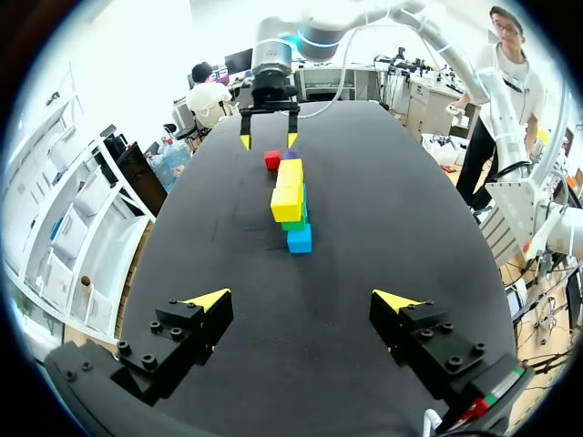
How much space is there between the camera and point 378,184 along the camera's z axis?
34.3cm

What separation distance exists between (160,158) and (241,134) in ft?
6.023

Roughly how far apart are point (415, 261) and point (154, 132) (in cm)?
279.3

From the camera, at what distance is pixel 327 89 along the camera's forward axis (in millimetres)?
2271

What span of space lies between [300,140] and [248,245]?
326mm

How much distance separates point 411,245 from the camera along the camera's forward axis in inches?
10.02

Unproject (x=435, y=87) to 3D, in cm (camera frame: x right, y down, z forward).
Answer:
(131.6, -131.1, 115.6)

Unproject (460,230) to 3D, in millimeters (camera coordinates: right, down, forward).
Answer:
(285, 15, 254)

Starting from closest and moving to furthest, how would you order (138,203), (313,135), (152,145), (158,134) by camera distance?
(313,135)
(138,203)
(152,145)
(158,134)

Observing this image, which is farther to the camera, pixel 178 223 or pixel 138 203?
pixel 138 203

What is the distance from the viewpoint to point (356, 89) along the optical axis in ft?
7.187

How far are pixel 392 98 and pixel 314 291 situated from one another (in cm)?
273.3

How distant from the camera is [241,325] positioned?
8.28 inches

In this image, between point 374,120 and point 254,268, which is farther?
point 374,120

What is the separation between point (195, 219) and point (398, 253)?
36.1cm

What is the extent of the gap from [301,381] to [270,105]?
0.488m

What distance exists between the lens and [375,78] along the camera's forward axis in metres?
2.031

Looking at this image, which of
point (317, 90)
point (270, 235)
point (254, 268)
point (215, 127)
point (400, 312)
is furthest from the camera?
point (317, 90)

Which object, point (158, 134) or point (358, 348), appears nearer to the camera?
point (358, 348)

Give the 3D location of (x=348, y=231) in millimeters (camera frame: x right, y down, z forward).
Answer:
(72, 14, 284)

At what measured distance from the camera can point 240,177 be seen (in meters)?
0.401

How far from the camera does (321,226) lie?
296mm

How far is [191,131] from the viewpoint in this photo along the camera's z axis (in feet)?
6.030
